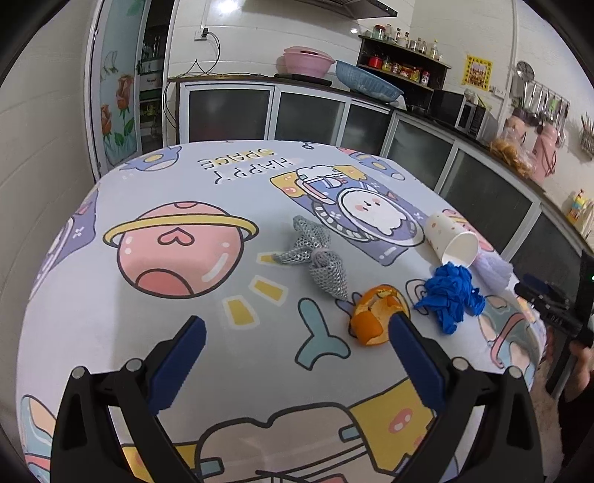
[INFO] camera-nearest of the surface at [388, 165] and the surface at [177, 129]: surface at [388, 165]
[INFO] estimated depth of the surface at [447, 259] (mm): 298
[INFO] real distance the surface at [177, 129] to the surface at [388, 165] (mm): 1005
[INFO] closer: the surface at [339, 80] or the surface at [161, 246]: surface at [161, 246]
[INFO] sensor-to-surface at [294, 175] distance (mm): 406
[INFO] camera-to-surface at [234, 197] distance (mm): 317
